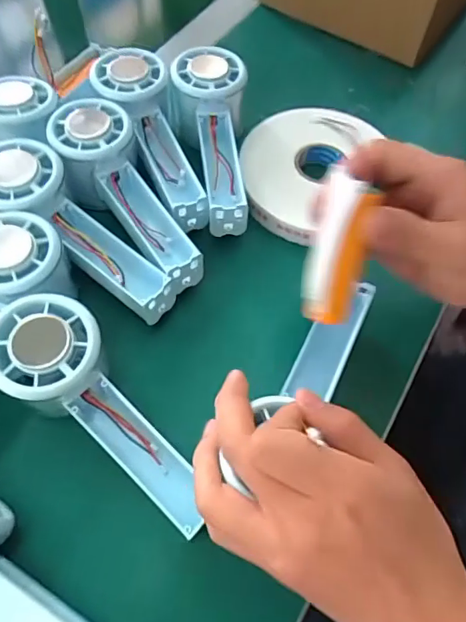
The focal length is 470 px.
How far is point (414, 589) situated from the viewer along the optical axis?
191 mm

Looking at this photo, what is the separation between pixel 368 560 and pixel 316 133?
314 millimetres

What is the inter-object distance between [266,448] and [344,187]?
0.399ft

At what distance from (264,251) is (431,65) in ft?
0.934

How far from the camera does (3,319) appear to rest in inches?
9.80

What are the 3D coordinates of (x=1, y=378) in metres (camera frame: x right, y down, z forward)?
(-0.115, 0.035, 0.239)

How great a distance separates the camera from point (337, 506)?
0.612 feet

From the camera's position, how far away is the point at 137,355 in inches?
12.30

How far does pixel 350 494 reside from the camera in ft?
0.614

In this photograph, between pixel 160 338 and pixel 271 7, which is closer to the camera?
pixel 160 338

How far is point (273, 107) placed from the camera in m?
0.424

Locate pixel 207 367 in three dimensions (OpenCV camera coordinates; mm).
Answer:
(-17, 39, 324)

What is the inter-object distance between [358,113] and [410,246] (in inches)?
10.24

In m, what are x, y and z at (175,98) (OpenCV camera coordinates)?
(-0.042, -0.159, 0.359)

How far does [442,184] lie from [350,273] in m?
0.066

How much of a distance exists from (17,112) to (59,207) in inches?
2.97

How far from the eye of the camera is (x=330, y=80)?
0.442 meters

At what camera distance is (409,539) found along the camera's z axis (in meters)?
0.188

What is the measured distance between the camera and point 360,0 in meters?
0.481
